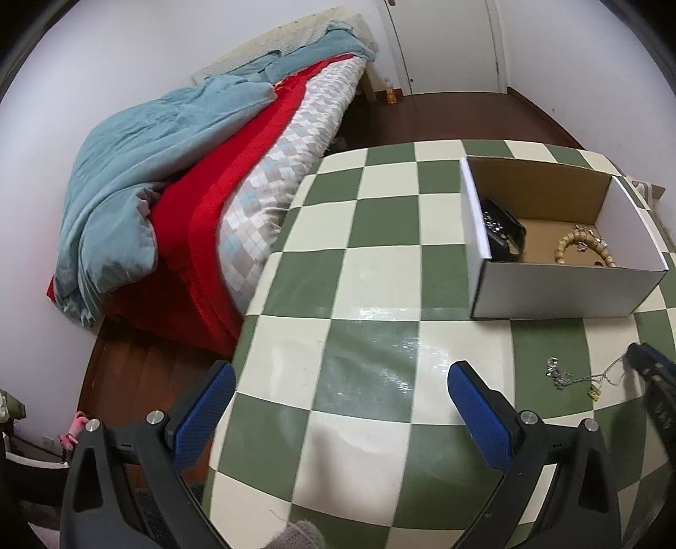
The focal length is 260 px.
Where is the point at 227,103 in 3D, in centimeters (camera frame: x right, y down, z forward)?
(-29.9, -48.6, 51.4)

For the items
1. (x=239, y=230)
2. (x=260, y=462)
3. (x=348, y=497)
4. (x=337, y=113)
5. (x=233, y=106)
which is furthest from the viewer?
(x=337, y=113)

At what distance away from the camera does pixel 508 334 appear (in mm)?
163

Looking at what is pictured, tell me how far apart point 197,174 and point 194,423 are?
0.49m

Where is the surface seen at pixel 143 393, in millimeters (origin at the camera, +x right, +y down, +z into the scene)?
(-819, 448, 780)

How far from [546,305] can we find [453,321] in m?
0.07

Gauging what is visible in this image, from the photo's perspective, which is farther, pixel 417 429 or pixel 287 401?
pixel 287 401

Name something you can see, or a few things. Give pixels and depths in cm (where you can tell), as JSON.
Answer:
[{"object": "necklace", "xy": [566, 378]}, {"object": "box", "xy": [562, 291], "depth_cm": 12.5}, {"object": "bed", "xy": [177, 178], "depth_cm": 45.4}]

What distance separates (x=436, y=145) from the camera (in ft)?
1.07

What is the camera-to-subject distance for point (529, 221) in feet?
0.68

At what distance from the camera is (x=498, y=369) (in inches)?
5.96

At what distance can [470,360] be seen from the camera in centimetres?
16.3

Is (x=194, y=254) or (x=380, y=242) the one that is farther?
(x=194, y=254)

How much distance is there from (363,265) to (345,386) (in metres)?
0.11

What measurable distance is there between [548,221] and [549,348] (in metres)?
0.14

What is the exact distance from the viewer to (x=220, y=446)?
0.17 m

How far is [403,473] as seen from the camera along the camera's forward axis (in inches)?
5.26

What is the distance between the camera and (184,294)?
1.276ft
